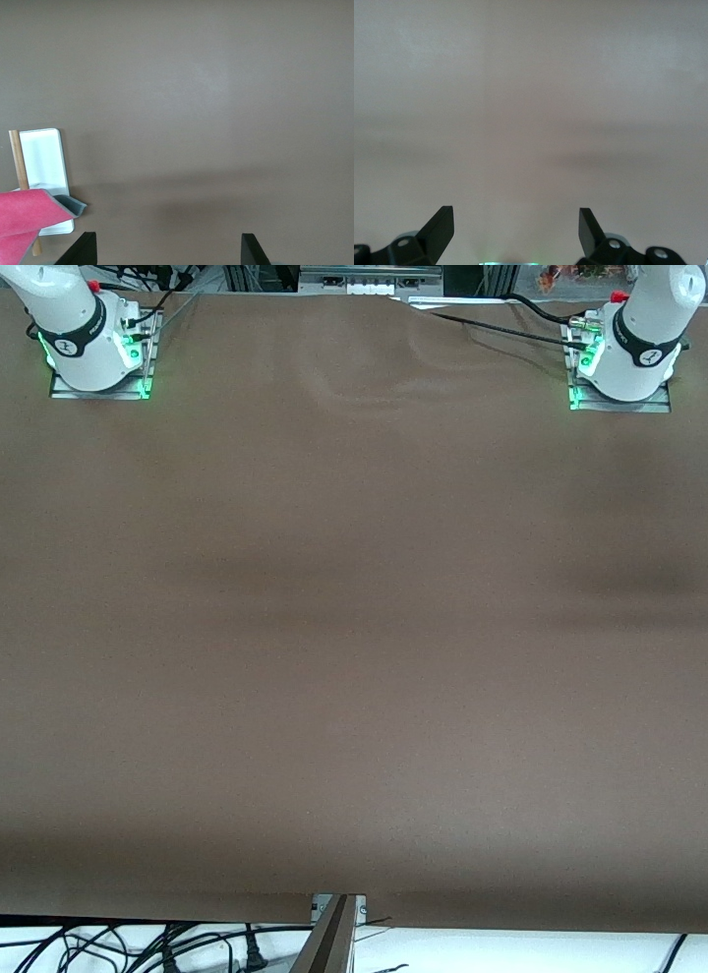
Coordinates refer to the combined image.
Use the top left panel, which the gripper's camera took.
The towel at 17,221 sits 15.8 in from the gripper's fingertips.
